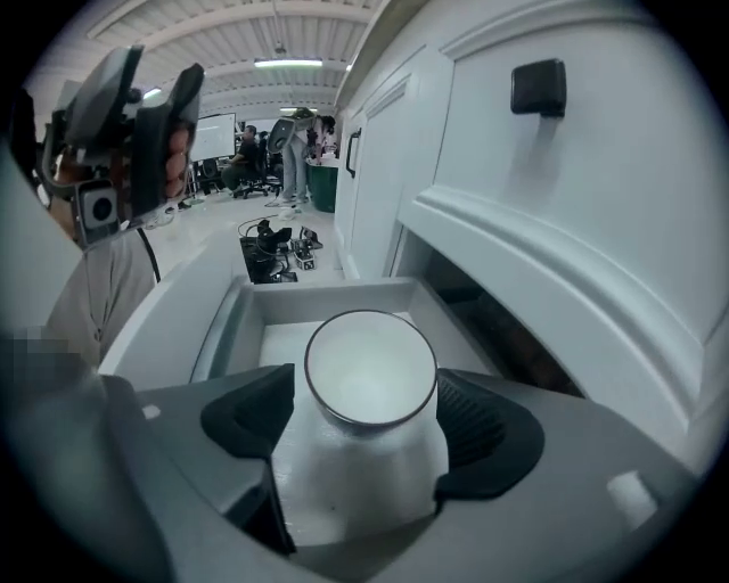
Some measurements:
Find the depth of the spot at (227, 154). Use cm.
232 centimetres
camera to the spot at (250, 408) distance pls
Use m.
0.05 metres
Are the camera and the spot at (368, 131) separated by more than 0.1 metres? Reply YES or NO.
YES
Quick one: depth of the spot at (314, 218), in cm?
164 centimetres
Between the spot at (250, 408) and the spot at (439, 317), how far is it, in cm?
20 centimetres
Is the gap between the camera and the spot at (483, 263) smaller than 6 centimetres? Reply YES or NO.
NO
